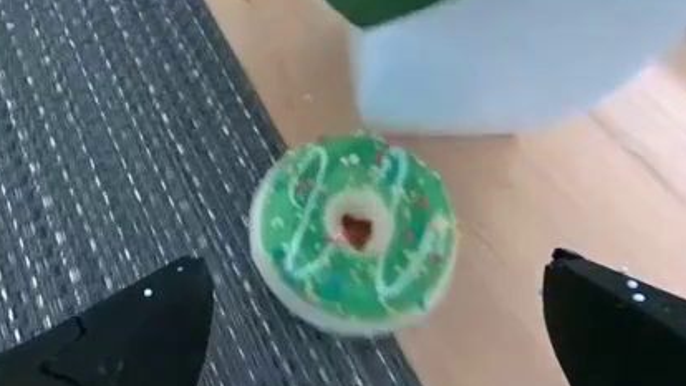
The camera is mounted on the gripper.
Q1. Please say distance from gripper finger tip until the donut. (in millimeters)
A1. 22mm.

